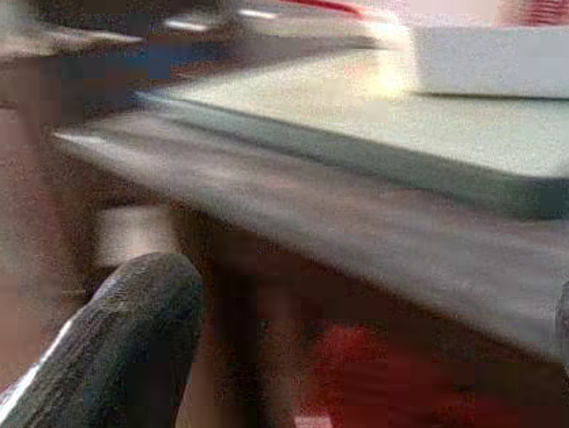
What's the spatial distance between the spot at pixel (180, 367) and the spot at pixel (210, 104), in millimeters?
406 millimeters

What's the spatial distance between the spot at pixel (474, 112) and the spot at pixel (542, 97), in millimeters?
54 millimeters

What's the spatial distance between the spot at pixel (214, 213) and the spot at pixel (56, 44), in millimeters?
922 millimeters

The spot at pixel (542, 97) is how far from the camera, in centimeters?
38.8 centimeters

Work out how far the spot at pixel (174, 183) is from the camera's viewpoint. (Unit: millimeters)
387 millimeters

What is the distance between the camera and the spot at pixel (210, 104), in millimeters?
477 millimeters

